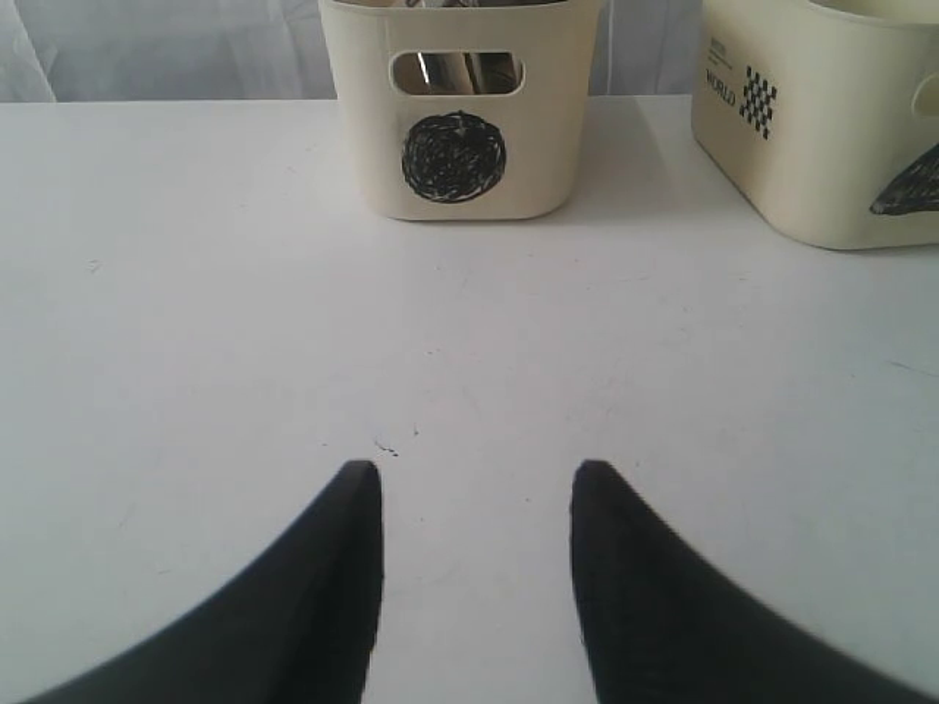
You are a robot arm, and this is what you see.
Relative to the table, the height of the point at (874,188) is 2.0 inches.
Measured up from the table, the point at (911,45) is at 5.3 inches.
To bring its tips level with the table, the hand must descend 5.9 inches.
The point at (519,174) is 1.6 inches above the table.
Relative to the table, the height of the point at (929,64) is 4.9 inches.
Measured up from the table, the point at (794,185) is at 1.6 inches.
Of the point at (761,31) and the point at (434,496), the point at (761,31) is higher.
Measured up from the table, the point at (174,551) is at 0.0 inches.
